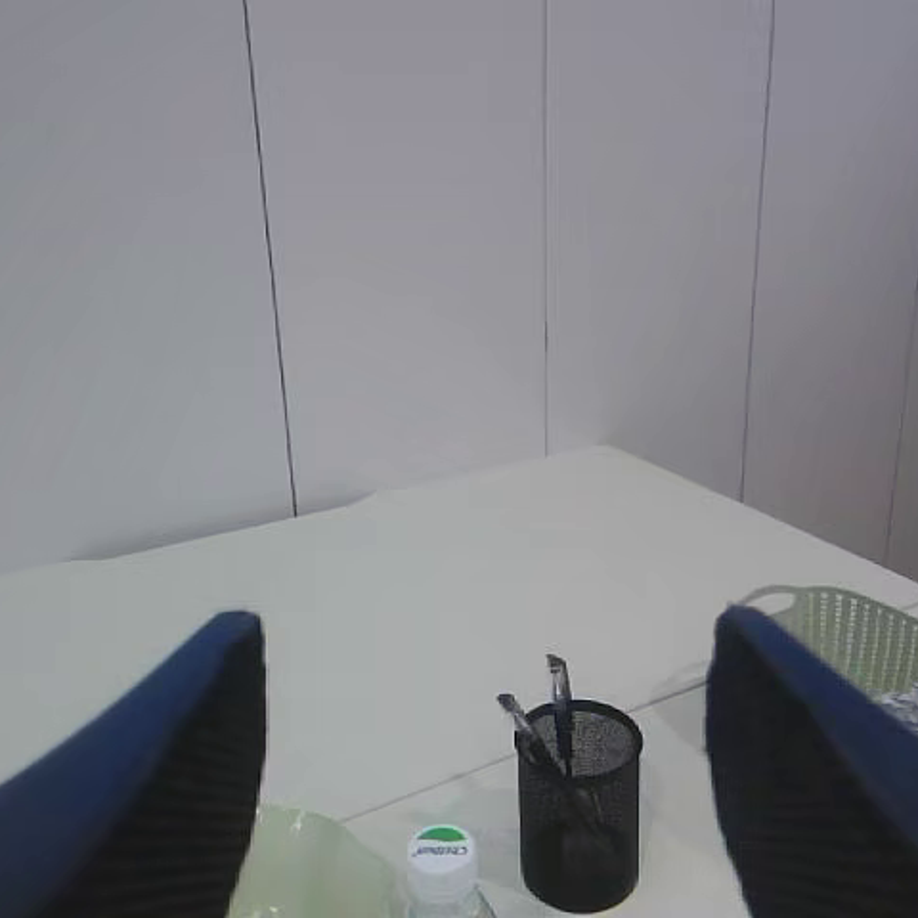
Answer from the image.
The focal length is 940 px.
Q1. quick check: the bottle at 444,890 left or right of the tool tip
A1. My answer: left.

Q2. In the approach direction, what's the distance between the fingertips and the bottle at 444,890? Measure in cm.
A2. Approximately 21.0 cm.

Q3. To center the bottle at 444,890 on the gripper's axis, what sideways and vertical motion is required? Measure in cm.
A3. Move the gripper 1.5 cm to the left and 26.1 cm down.

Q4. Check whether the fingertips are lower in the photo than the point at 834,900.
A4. No.

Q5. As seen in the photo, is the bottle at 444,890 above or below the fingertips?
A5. In the photo, the bottle at 444,890 is below the fingertips.

